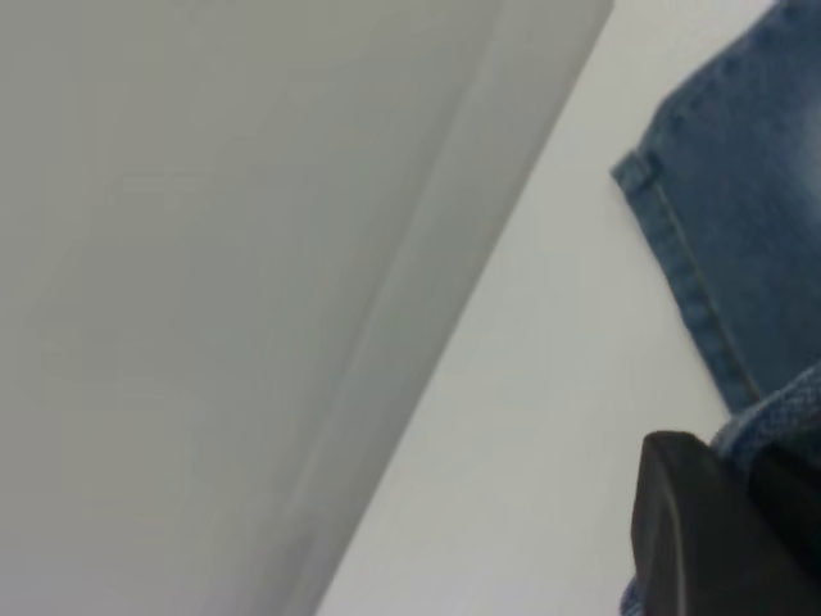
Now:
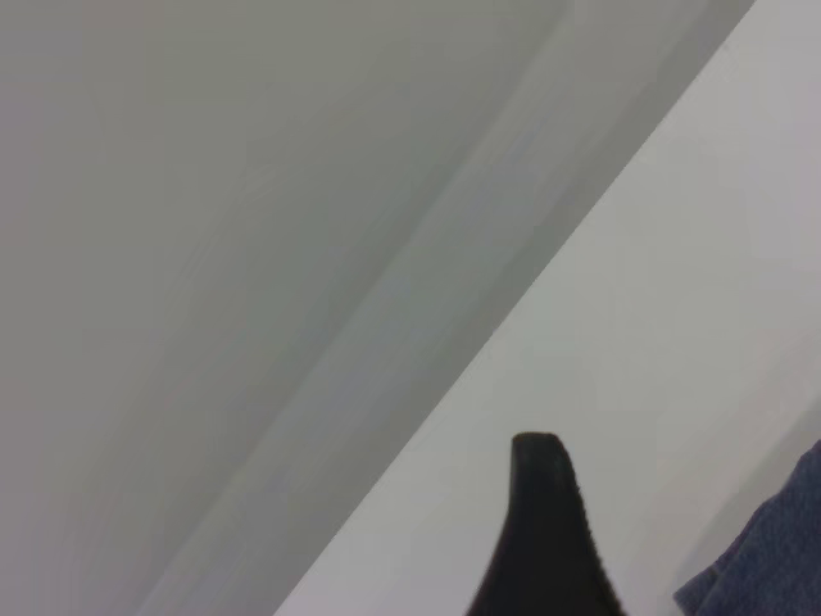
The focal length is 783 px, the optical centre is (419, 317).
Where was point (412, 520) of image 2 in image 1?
[510, 300]
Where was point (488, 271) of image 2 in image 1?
[539, 110]
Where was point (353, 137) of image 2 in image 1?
[413, 27]
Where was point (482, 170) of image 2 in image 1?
[520, 30]
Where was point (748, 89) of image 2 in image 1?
out of view
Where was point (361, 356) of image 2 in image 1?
[452, 200]
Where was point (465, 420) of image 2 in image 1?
[537, 220]
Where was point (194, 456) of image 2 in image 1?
[345, 299]
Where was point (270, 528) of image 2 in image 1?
[410, 340]
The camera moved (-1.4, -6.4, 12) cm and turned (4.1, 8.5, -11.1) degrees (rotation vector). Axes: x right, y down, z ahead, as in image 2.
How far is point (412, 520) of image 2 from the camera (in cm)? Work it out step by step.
Match in image 1: (510, 300)
Lens distortion: small
With the camera's turn undone = (510, 300) rotated by (-4.1, -8.5, 11.1) degrees = (390, 362)
Shift in y = 362 - 520 = -158 px
Pixels from centre = 362 - 317 = 45 px
Depth = (focal length * move down - pixels from centre * move ahead) / shift = (783 * (-6.4) - 45 * 12) / (-158) = (-5011.2 - 540) / (-158) = -5551.2 / (-158) = 35.1 cm
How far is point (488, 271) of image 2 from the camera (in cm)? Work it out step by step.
Match in image 1: (539, 110)
Lens distortion: small
With the camera's turn undone = (539, 110) rotated by (-4.1, -8.5, 11.1) degrees = (453, 186)
Shift in y = 186 - 271 = -85 px
Pixels from centre = 186 - 317 = -131 px
Depth = (focal length * move down - pixels from centre * move ahead) / shift = (783 * (-6.4) - (-131) * 12) / (-85) = (-5011.2 - (-1572)) / (-85) = -3439.2 / (-85) = 40.5 cm
